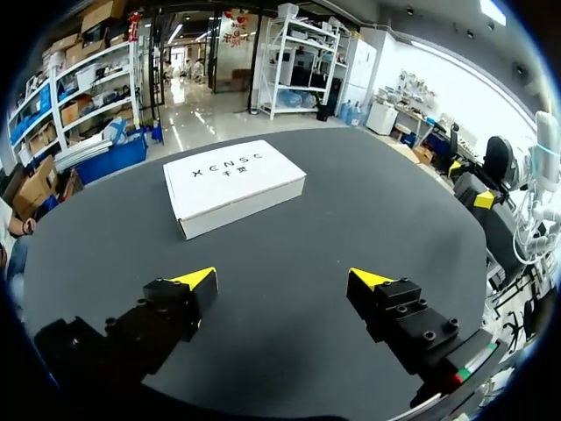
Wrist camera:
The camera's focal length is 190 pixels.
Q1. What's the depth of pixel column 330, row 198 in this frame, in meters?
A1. Around 0.310 meters.

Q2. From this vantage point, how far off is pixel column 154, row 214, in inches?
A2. Around 9.2 inches.

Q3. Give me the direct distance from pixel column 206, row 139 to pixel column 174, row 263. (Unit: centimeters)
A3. Around 224.5 centimeters.

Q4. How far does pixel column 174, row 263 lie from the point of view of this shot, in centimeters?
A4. Around 18.7 centimeters.

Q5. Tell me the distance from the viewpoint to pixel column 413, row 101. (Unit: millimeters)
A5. Around 3172 millimeters.

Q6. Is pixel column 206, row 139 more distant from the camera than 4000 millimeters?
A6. No.

